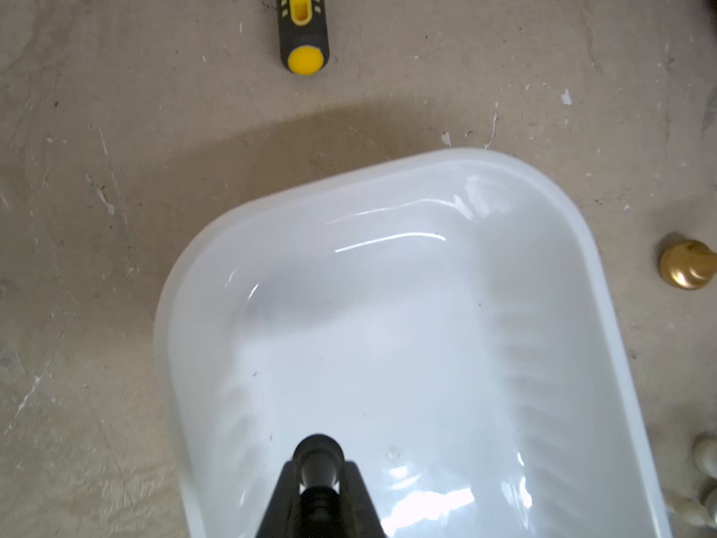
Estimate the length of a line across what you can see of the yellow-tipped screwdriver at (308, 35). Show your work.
Actual size ≈ 2.4 cm
Edges: (278, 38), (327, 34)
Size in pixels = sqrt((327 - 278)^2 + (38 - 34)^2) = 49 px
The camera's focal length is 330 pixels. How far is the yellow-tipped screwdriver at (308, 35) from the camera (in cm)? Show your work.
Distance = focal length * actual size / size in pixels = 330 * 2.4 / 49 = 16.2 cm
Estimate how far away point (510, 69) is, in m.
0.188
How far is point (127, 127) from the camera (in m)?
0.188
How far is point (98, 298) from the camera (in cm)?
18.5
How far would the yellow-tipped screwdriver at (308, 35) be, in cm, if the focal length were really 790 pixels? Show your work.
Distance = focal length * actual size / size in pixels = 790 * 2.4 / 49 = 38.7 cm
